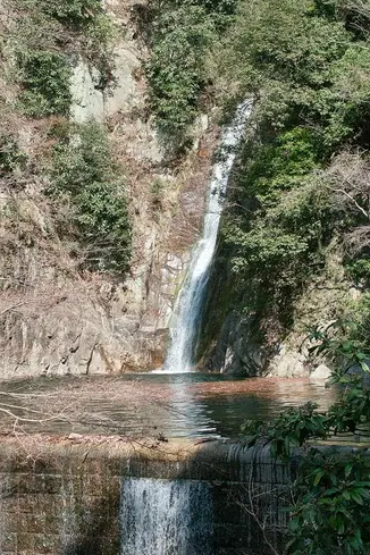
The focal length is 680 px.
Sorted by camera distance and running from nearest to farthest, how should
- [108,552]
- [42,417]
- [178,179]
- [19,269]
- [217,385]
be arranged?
[108,552] → [42,417] → [217,385] → [19,269] → [178,179]

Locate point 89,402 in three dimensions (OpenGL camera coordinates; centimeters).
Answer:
(-158, -205, -1122)

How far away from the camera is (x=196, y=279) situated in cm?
1920

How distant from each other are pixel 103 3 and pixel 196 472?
20988mm

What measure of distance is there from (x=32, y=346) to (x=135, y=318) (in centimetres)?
384

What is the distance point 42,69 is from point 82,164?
3113 millimetres

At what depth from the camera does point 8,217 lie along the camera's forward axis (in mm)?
17131

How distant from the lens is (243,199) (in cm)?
1817

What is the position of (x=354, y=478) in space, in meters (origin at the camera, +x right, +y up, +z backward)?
(0.92, -1.09, -3.73)

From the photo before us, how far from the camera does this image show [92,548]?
6792 millimetres

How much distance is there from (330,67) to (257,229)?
13.2ft

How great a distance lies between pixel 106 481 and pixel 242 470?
1452 mm

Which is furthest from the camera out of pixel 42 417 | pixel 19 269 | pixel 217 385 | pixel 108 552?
pixel 19 269

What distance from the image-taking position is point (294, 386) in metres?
12.9

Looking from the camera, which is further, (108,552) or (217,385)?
(217,385)

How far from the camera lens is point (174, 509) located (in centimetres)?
658

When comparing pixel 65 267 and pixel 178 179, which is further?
pixel 178 179

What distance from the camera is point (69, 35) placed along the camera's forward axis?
68.7 feet

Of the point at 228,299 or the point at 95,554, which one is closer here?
the point at 95,554

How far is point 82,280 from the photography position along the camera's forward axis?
736 inches

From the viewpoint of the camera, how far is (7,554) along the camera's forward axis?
277 inches

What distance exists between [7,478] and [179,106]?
16.5m

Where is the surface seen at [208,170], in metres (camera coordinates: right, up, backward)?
(0.73, 3.37, -21.56)
